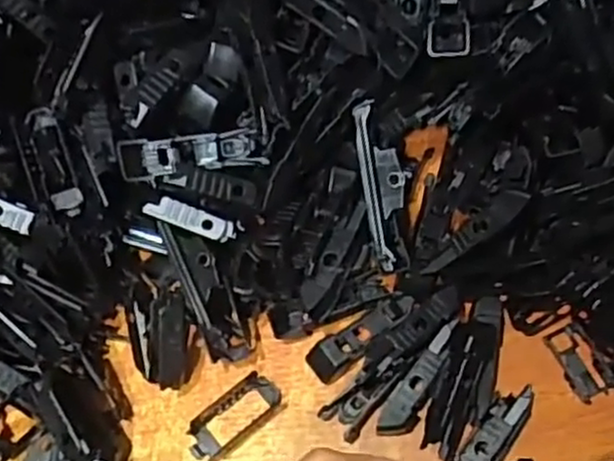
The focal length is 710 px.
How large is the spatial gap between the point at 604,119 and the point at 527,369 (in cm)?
12.9

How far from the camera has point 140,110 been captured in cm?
34.1

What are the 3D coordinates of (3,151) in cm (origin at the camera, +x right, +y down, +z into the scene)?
(-14.1, -3.5, 35.4)

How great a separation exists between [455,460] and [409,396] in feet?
0.124

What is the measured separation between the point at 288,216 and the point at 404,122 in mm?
76

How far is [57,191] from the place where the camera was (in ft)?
1.207

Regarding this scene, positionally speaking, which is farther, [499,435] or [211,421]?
[211,421]

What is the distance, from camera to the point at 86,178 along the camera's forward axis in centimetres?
36.4

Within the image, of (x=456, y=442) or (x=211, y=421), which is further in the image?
(x=211, y=421)

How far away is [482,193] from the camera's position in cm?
36.7

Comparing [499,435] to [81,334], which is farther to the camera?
[81,334]

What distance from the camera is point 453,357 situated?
0.337 m

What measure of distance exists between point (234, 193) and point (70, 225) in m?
0.080

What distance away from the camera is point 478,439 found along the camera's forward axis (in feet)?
1.067

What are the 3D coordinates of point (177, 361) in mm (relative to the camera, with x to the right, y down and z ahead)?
(-63, 66, 351)

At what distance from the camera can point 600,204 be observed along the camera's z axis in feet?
1.131

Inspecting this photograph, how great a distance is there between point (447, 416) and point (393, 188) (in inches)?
4.48

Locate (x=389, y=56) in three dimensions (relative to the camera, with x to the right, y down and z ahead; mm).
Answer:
(40, -80, 347)

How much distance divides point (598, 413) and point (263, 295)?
0.177m

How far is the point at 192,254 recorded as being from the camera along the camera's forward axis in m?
0.362

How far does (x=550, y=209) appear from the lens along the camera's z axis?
13.94 inches
